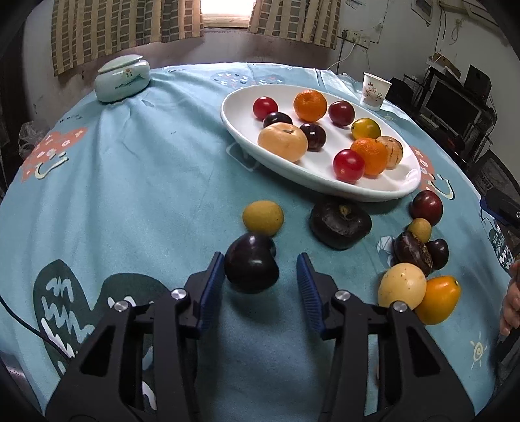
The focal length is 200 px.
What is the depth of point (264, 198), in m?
0.164
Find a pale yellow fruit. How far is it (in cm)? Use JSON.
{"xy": [403, 281], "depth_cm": 9.6}
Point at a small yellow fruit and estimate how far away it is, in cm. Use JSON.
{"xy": [262, 217], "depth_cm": 13.1}
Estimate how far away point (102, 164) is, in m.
0.165
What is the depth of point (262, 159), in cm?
15.5
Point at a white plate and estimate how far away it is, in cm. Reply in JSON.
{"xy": [317, 175], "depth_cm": 13.4}
